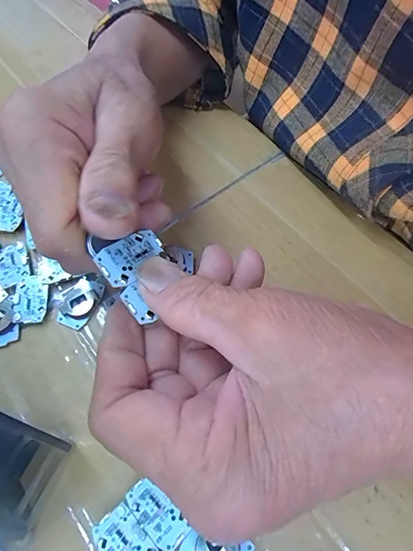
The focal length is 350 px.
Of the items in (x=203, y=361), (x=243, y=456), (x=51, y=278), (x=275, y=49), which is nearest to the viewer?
(x=243, y=456)

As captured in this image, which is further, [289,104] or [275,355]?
[289,104]

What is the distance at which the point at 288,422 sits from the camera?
9.1cm

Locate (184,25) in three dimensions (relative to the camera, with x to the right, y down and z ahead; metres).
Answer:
(-0.014, -0.165, 0.238)

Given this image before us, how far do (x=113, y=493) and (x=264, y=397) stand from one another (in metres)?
0.110

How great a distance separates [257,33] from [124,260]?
0.205 metres

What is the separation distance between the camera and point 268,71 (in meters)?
0.258

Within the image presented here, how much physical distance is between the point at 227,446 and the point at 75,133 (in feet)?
0.423

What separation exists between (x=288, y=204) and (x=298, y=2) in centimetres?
12.5

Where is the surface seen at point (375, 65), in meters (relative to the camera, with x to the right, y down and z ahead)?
(0.093, -0.114, 0.190)

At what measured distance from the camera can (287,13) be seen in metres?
0.234

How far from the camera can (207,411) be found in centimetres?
10.3

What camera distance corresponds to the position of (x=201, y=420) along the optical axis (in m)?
0.101

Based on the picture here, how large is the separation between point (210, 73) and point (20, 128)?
202 mm

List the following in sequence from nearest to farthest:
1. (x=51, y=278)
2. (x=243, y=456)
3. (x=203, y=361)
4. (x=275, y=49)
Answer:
(x=243, y=456), (x=203, y=361), (x=51, y=278), (x=275, y=49)

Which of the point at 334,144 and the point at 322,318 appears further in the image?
the point at 334,144

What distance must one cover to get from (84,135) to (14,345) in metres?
0.123

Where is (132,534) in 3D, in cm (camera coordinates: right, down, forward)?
(-3.1, 11.0, 14.6)

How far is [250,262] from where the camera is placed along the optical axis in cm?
15.4

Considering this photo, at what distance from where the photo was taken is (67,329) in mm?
201

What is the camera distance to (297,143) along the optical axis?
23.5 centimetres

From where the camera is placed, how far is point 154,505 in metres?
0.150

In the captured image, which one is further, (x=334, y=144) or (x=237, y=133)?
(x=237, y=133)
